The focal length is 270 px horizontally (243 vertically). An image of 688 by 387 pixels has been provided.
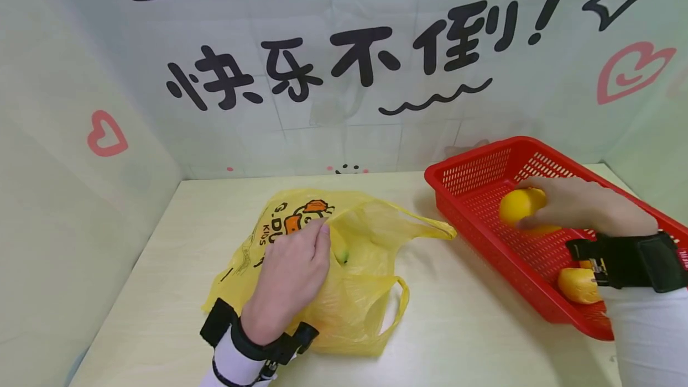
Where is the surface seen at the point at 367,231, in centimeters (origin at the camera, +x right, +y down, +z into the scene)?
(4.4, 7.9, 51.6)

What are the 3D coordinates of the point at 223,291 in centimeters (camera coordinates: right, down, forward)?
(-18.0, 16.3, 41.2)

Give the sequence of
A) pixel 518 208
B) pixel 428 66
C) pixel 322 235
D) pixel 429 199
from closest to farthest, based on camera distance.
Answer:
pixel 322 235
pixel 518 208
pixel 428 66
pixel 429 199

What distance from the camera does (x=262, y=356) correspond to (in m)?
0.25

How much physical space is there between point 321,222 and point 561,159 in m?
0.49

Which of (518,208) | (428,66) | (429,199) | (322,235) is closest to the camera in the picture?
(322,235)

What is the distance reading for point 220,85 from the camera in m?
0.47

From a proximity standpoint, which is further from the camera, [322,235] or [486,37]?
[486,37]

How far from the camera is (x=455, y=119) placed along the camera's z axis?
1.789ft

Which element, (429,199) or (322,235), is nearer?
(322,235)

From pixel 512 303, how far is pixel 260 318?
0.39m

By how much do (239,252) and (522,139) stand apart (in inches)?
22.83

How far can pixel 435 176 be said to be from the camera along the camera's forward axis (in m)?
0.50

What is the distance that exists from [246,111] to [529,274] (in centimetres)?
54.3

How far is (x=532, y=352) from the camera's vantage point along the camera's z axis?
1.266 feet

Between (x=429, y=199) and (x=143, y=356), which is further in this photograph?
(x=429, y=199)

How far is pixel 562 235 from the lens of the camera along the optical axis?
51.7 cm

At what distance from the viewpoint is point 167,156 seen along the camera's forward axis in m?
0.59

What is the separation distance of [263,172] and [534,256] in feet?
1.93

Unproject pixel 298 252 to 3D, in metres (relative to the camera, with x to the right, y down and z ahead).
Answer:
(-0.048, 0.069, 0.288)

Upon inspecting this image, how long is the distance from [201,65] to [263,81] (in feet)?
0.33

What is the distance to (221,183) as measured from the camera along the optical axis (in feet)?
2.18

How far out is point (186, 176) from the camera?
663 mm
